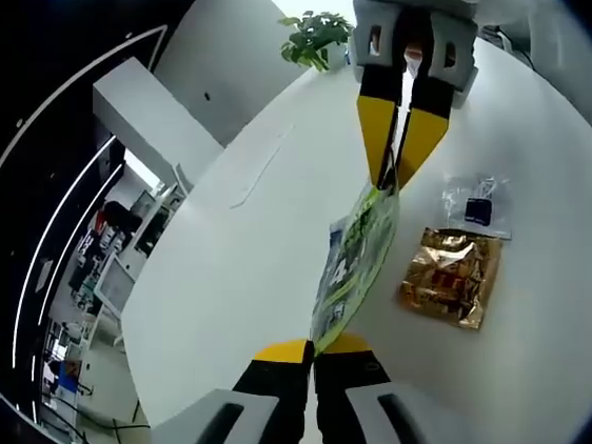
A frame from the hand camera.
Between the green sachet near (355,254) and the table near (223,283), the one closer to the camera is the green sachet.
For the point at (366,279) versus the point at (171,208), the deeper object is the point at (171,208).
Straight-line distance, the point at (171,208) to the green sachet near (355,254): 3521 millimeters.
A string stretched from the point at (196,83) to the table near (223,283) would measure 3577 millimeters.
